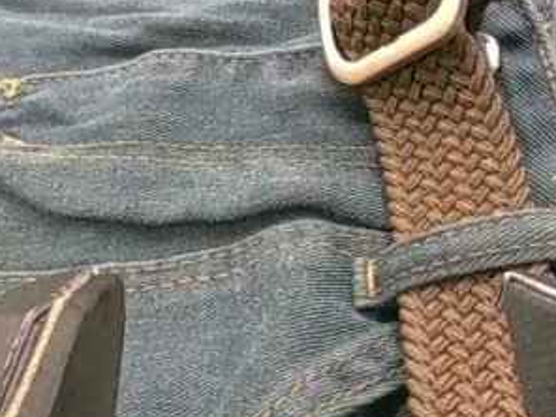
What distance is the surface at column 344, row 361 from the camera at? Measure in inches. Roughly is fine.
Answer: Roughly 6 in.
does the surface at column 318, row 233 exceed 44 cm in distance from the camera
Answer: No
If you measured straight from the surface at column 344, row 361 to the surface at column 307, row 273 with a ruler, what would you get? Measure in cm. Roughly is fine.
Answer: About 3 cm, straight-line.
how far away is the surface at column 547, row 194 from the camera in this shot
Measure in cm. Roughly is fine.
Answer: It's roughly 17 cm from the lens.
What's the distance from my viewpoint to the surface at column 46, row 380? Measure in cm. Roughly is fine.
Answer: Estimated at 7 cm.
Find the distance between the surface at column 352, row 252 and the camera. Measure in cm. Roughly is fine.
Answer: The depth is 17 cm.
